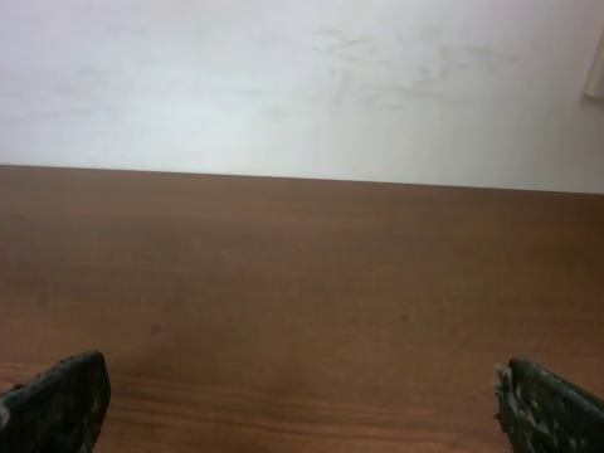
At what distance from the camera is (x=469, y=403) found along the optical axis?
0.285 meters

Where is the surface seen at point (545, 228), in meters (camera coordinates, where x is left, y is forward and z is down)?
(-0.307, 0.508, 0.002)

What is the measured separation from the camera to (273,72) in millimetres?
560

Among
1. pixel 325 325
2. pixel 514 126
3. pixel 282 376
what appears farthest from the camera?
pixel 514 126

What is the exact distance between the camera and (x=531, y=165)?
1.948ft

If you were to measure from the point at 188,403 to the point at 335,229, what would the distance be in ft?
0.885

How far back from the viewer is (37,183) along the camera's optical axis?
0.594m

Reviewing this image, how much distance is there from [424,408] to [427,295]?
0.128 m

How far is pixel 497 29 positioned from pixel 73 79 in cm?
58.3

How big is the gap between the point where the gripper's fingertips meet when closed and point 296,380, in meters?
0.222

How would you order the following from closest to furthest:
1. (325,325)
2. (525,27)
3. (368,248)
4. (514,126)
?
(325,325) → (368,248) → (525,27) → (514,126)

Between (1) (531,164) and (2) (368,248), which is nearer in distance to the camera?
(2) (368,248)

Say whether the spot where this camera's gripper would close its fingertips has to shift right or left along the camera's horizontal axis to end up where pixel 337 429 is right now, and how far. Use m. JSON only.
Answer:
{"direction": "right", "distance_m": 0.022}

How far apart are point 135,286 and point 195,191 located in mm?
214

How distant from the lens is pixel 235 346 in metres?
0.329

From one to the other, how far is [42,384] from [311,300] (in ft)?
1.033

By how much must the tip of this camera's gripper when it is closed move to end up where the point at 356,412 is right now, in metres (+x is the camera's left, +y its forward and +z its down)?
(-0.036, 0.185, 0.093)

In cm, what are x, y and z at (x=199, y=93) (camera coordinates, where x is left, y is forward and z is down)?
(14.6, 58.2, -18.9)

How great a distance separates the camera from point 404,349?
329 mm

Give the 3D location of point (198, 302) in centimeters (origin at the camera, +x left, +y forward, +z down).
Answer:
(9.5, 37.5, 7.0)

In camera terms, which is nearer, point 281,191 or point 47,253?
point 47,253

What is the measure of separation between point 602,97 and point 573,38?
0.304 feet

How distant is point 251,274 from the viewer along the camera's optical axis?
41.3cm

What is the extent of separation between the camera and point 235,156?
623 millimetres

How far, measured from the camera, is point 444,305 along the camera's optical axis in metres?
0.377

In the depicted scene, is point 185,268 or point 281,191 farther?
point 281,191

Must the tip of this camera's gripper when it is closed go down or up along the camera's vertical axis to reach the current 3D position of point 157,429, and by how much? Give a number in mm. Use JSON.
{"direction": "down", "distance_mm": 97}
